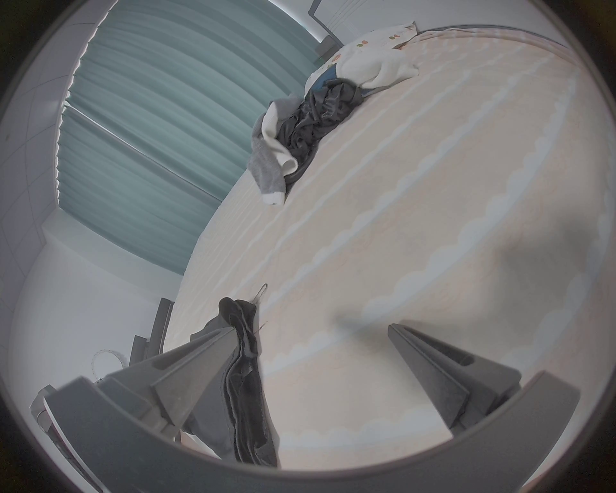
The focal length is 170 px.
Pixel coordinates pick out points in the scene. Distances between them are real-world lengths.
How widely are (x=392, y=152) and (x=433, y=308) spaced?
0.553 feet

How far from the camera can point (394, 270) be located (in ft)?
0.37

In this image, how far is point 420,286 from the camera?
95mm

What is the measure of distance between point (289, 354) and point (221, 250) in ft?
1.49

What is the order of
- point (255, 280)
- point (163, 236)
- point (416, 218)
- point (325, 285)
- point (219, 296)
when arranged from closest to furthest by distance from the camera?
point (416, 218) < point (325, 285) < point (255, 280) < point (219, 296) < point (163, 236)

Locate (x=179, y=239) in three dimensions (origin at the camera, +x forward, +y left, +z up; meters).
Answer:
(1.851, 1.681, 0.091)

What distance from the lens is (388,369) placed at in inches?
3.30

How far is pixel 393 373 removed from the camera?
0.265 feet

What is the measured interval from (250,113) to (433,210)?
1601 mm

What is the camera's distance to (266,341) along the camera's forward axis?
0.567 ft

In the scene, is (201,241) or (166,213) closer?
(201,241)

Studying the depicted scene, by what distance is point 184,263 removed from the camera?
2147 millimetres

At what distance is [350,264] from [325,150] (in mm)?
247

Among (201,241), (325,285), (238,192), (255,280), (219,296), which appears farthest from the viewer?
(201,241)

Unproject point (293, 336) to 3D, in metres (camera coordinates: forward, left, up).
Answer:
(0.152, 0.014, -0.089)

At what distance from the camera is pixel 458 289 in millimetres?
76

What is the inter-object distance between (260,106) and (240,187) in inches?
34.03

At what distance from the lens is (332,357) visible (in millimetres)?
114

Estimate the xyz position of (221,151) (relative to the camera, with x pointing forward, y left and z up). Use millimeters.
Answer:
(1296, 787, 872)

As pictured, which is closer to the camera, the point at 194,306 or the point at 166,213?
the point at 194,306

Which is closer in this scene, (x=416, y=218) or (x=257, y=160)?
(x=416, y=218)

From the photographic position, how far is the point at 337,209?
190mm
